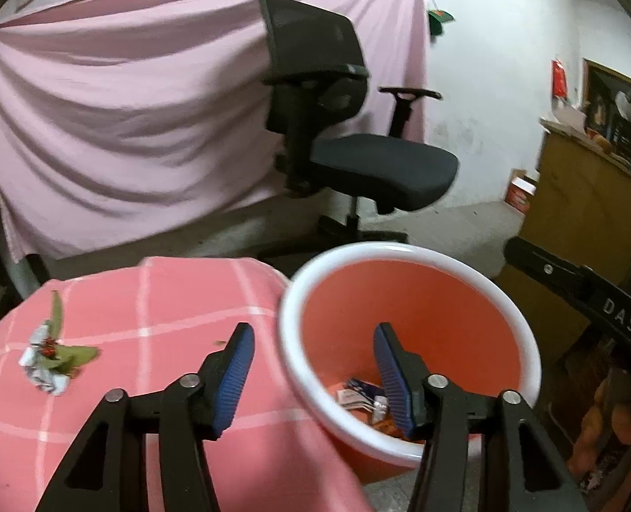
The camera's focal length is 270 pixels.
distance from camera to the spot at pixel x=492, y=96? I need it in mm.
1172 millimetres
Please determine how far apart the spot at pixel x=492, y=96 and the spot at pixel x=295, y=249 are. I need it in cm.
153.7 centimetres
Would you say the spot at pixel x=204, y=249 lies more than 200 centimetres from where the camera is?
no
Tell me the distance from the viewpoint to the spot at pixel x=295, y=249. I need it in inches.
44.9 inches
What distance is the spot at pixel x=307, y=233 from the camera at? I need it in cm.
123.1 centimetres
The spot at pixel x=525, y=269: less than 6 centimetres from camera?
no
